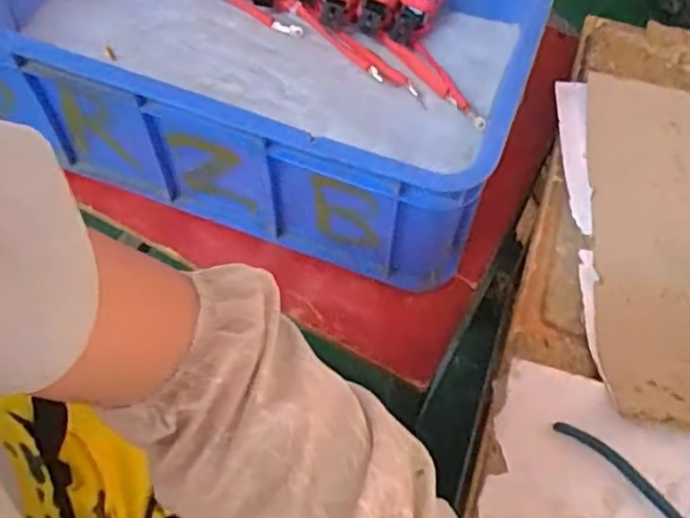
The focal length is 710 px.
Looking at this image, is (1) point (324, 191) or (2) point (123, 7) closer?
(1) point (324, 191)

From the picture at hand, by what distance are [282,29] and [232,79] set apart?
0.098 meters

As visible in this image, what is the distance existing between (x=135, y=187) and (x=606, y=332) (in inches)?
19.05

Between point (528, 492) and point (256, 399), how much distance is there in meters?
0.295

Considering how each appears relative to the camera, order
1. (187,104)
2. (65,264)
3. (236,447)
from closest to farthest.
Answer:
(65,264), (236,447), (187,104)

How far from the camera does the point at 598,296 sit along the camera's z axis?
0.654 m

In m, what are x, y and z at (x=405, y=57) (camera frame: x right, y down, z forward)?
(0.073, -0.245, 0.831)

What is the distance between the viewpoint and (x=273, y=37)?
2.799ft

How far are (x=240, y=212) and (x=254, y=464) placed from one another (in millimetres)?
410

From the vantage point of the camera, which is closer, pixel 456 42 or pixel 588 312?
pixel 588 312

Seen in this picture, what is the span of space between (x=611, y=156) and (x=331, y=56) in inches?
13.79

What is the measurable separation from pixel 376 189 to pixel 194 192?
0.744ft

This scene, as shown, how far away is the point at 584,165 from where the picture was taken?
72.8 centimetres

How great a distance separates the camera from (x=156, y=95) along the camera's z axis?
58.1 cm

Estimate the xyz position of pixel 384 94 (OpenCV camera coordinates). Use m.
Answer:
(0.047, -0.197, 0.822)

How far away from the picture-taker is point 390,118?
0.806 metres

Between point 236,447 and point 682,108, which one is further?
point 682,108

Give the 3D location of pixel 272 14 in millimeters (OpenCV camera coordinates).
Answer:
(-90, -305, 857)

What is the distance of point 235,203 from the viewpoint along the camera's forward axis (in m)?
0.711

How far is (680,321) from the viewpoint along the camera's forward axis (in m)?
0.643

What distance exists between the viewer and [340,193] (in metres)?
0.602

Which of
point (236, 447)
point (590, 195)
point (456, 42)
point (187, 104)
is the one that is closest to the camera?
point (236, 447)

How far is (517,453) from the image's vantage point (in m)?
0.564
